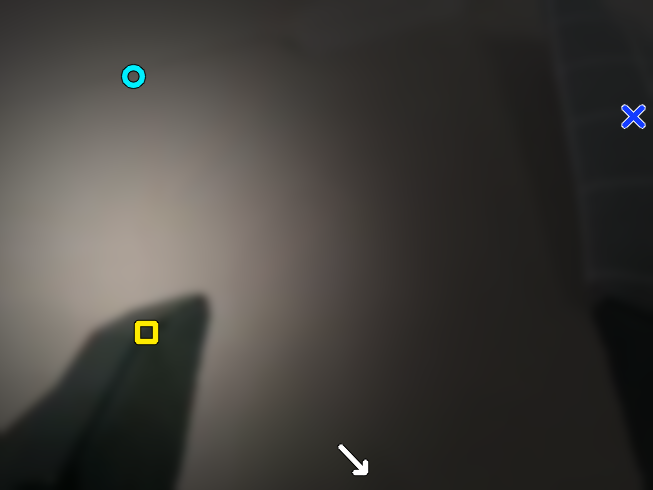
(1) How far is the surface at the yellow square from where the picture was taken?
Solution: 7.9 centimeters or so.
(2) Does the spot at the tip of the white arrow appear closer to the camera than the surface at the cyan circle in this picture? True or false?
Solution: True
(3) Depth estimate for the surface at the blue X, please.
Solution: Roughly 22.9 centimeters.
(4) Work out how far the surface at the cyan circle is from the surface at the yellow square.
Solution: Looks like 25.6 centimeters.
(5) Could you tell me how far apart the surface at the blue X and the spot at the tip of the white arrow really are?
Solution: Estimated: 18.5 centimeters.
